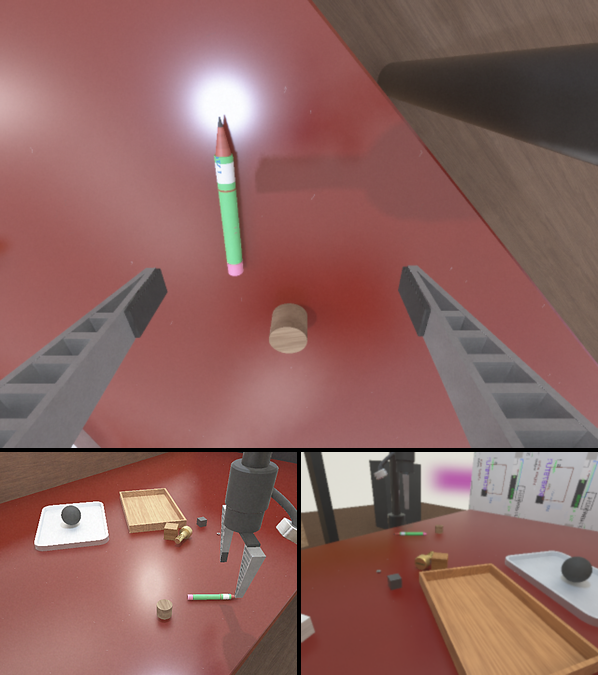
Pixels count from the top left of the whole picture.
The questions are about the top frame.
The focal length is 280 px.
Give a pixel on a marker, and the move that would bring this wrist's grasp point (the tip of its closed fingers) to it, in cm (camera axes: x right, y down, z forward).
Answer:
(228, 202), offset (-4.4, -4.1, 8.4)

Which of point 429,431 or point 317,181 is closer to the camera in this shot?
point 317,181

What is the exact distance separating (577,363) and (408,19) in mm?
822

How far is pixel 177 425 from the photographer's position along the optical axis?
1.266 feet

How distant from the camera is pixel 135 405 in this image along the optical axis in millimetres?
365

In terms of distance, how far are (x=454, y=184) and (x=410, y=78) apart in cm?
44.2

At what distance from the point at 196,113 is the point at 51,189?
13.8cm

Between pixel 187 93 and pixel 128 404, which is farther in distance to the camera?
pixel 128 404

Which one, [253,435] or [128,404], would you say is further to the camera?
[253,435]

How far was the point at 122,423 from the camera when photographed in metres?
0.387

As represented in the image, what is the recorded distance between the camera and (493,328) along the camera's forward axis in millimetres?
281

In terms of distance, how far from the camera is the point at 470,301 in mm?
266

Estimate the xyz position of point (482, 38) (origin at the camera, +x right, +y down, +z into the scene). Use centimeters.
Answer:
(49.4, -49.9, 76.6)

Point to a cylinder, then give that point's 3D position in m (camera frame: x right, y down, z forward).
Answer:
[289,329], at (-0.009, 0.092, 0.249)

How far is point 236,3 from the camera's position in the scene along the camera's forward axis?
0.538ft

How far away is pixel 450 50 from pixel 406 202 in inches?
31.42

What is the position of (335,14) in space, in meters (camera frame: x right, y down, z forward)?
(0.095, -0.553, 0.750)

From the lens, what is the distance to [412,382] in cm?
32.6

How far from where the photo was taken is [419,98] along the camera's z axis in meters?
0.521
